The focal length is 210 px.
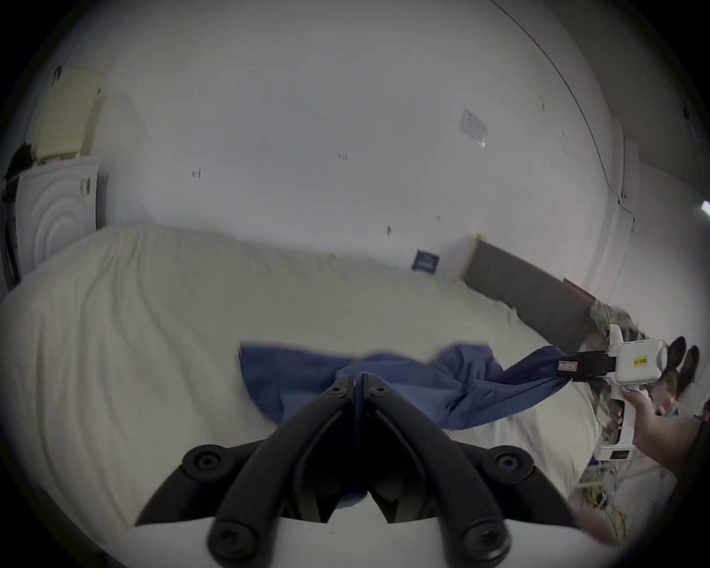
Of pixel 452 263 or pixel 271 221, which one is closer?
pixel 271 221

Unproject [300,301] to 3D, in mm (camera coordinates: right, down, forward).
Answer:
(-140, 42, 524)

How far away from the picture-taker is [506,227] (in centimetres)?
126.3

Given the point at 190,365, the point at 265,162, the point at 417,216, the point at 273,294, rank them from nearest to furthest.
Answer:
1. the point at 190,365
2. the point at 273,294
3. the point at 265,162
4. the point at 417,216

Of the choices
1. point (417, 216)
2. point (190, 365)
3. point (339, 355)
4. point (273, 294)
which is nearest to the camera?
point (190, 365)

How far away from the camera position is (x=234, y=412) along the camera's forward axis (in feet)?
0.707

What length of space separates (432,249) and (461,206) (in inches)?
12.62

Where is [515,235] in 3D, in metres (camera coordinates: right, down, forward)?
(1.265, -0.394, 1.324)

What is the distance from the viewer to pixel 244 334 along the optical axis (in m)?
0.355

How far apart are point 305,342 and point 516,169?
170.4cm

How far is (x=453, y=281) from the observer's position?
115.1cm

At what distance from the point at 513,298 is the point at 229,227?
1.383 metres

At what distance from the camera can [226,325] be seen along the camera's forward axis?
0.355 m

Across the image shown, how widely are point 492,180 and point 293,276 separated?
1.327 m

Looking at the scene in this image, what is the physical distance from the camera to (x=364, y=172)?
2.931ft

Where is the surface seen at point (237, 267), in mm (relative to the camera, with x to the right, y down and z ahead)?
(-365, -55, 587)

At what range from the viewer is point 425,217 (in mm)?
1077

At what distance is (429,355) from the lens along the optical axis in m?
0.457

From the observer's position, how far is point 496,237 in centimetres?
127.8

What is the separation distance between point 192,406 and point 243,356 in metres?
0.115

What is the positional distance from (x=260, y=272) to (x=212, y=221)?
480 millimetres

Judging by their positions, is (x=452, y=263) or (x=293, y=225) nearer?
(x=293, y=225)

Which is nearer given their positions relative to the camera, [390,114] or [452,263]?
[390,114]
